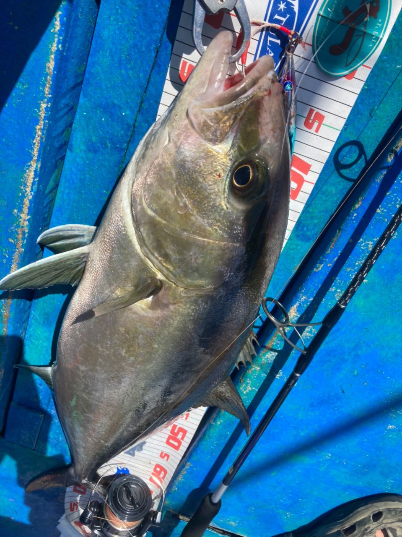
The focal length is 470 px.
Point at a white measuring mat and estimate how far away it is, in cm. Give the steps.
Pixel: (139, 464)
Edges: (58, 527), (205, 410)
Span in the image = √((205 − 58)² + (527 − 410)²) = 188 px
Actual span ≈ 36.0 cm
Distance from the camera = focal length × actual span / span in the image = 470 × 36.0 / 188 = 90.0 cm
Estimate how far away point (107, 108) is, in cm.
68.4
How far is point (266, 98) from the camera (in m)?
0.507
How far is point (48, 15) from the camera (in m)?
0.588
